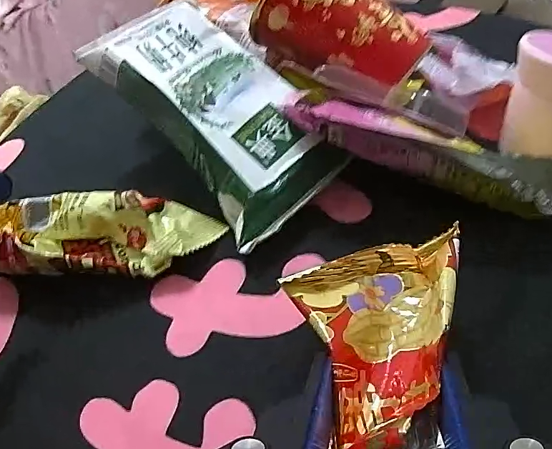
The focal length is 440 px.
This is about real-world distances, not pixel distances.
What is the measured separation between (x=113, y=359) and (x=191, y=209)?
85mm

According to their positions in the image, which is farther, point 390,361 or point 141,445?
point 141,445

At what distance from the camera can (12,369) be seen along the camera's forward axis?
0.573 feet

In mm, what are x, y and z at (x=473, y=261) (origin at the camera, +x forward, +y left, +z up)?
(167, -80, -15)

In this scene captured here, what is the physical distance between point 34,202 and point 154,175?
0.073m

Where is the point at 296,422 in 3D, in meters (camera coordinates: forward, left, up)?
(0.088, -0.003, -0.042)

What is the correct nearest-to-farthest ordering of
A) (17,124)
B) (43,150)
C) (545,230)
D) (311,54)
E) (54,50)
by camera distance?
1. (545,230)
2. (311,54)
3. (43,150)
4. (17,124)
5. (54,50)

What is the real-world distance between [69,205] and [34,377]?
82mm

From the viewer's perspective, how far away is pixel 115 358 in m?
0.169

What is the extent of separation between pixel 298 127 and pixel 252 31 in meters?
0.069

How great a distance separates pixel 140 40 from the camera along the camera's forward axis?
0.228 m

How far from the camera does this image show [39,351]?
178 millimetres

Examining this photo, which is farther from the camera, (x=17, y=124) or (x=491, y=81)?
(x=17, y=124)

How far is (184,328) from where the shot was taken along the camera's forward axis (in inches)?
6.82

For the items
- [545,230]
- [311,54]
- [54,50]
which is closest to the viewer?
[545,230]

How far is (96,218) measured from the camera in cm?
19.8

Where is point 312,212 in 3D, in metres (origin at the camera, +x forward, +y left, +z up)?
(0.205, -0.017, 0.006)

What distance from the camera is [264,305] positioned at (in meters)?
0.173

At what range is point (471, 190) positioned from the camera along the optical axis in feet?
0.527

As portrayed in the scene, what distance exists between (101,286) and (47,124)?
0.738 ft

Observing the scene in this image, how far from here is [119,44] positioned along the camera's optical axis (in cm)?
22.5

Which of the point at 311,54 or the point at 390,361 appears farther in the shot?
the point at 311,54

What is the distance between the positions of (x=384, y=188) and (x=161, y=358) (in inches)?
5.01
